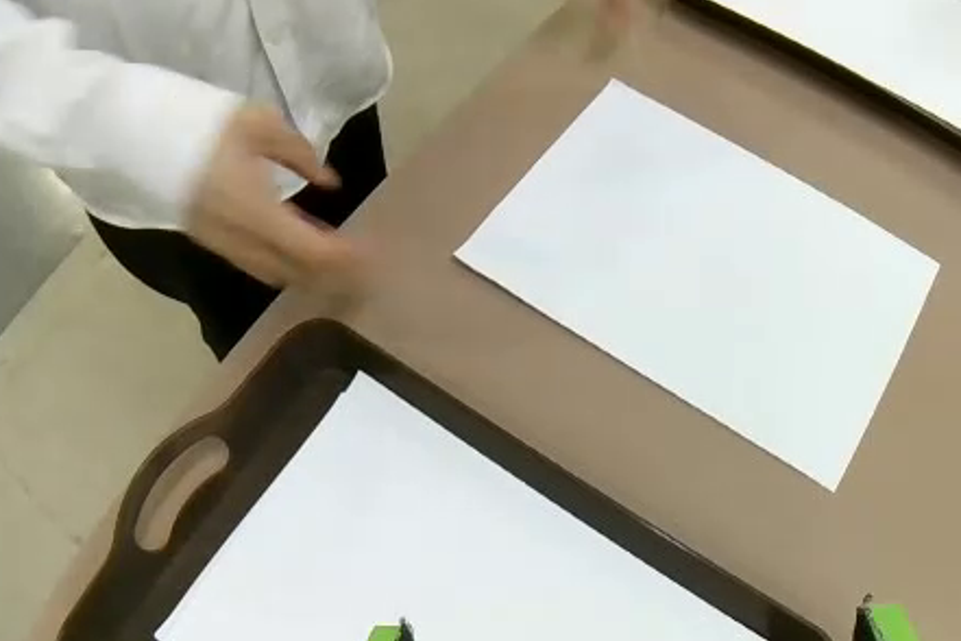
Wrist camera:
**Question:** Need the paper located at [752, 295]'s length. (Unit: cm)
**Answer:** Around 29.4 cm, longest side.

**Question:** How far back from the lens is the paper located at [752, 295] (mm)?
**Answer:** Roughly 534 mm.

